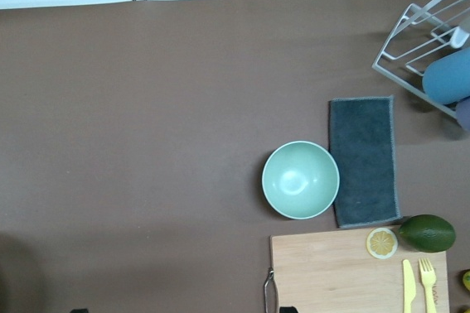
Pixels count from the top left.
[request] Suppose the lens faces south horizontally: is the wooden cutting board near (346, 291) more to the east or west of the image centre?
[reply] west
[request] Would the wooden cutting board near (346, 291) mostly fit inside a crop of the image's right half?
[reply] yes
